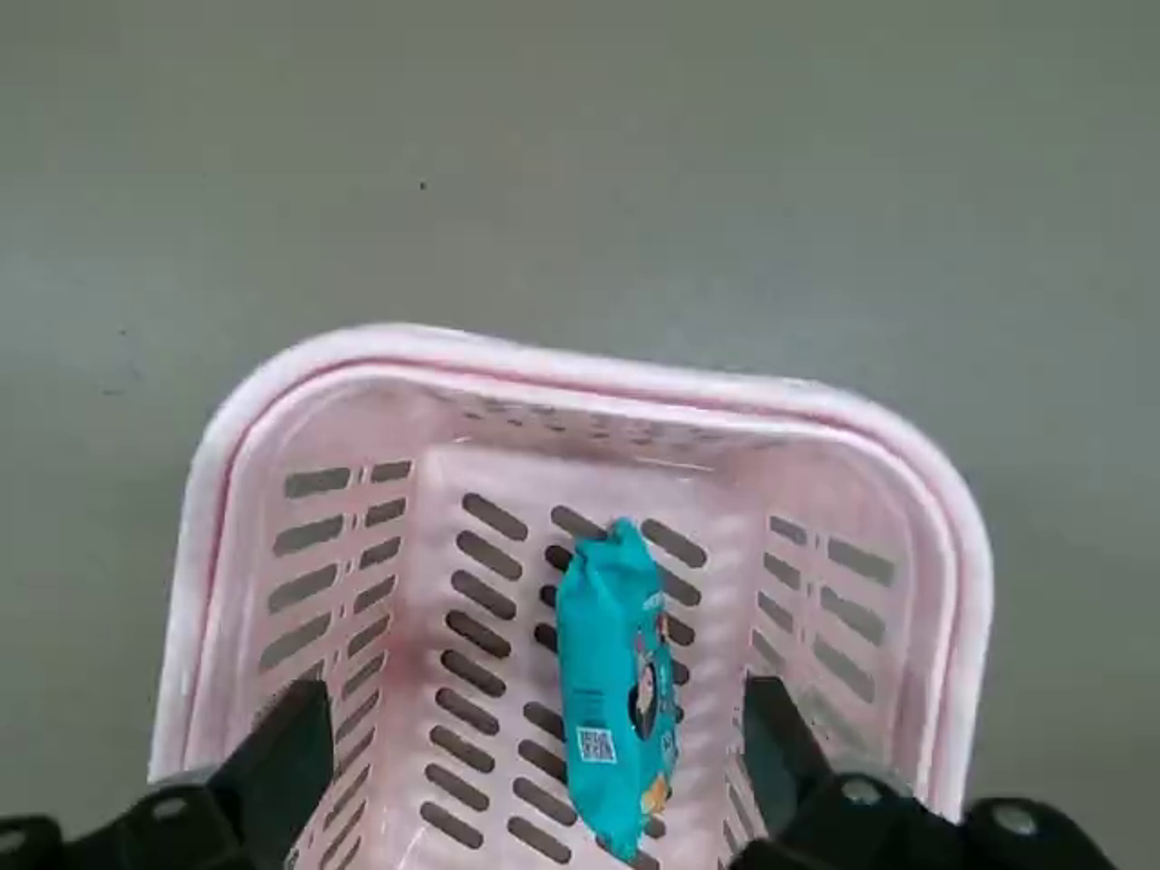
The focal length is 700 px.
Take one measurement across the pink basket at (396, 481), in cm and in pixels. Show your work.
Physical size ≈ 19.6 cm
Opposite edges: (177, 573), (978, 678)
Apparent size = √((978 − 177)² + (678 − 573)²) = 808 px
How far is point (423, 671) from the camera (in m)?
0.321
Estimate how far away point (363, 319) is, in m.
0.322
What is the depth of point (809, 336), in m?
0.320
